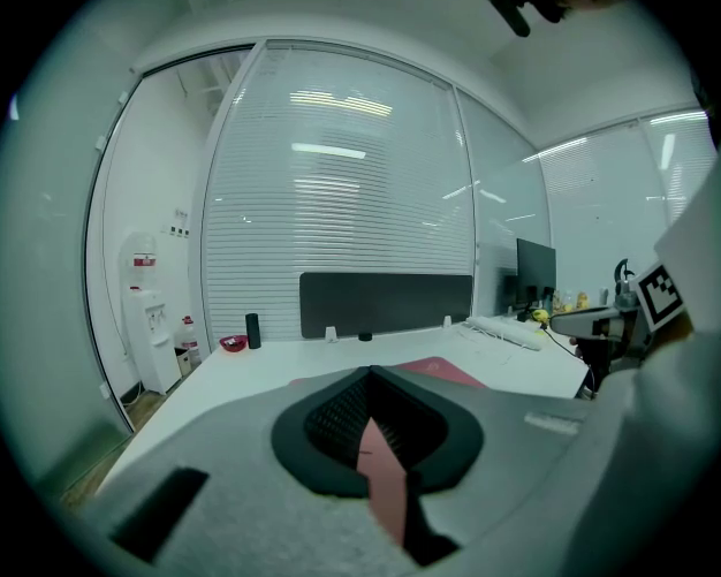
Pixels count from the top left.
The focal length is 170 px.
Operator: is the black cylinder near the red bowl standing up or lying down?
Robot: standing upright
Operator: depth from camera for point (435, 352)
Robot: Approximately 20.9 inches.
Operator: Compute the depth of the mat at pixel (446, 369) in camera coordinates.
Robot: Approximately 16.8 inches.
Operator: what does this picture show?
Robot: a fisheye view from a gripper looking over a white desk in an office with glass walls and blinds.
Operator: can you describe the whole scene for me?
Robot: it's a wide fisheye view of an office with a white desk in front of glass walls with blinds. a dark divider panel stands along the back of the desk, with a red bowl and a black cylinder to the left of it and a monitor off to the right. a water dispenser sits beyond the glass on the left, and grey and black gripper parts fill the foreground.
